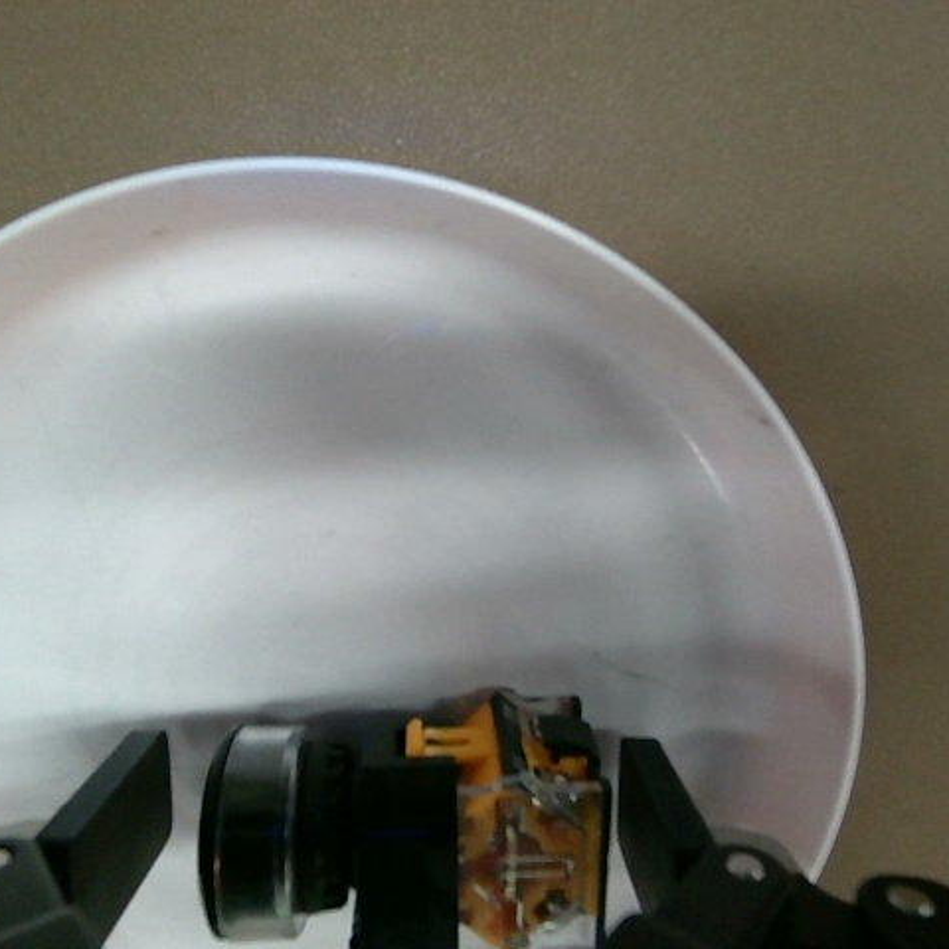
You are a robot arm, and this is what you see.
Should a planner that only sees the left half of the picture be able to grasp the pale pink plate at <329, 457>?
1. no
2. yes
2.
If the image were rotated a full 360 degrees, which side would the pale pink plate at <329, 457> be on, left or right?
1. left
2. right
1.
